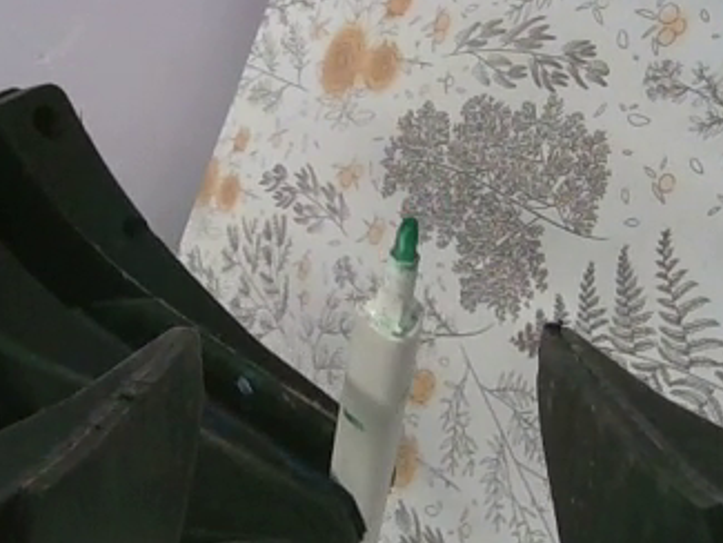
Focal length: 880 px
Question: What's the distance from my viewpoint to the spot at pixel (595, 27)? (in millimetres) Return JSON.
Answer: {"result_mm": 382}

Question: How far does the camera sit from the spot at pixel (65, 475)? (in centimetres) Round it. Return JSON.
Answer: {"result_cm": 9}

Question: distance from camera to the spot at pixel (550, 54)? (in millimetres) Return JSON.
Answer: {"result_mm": 401}

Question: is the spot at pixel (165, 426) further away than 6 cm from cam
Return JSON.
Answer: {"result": true}

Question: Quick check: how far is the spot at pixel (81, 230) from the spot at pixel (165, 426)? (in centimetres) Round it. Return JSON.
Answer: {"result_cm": 9}

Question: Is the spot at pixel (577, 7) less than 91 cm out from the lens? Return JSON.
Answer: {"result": true}

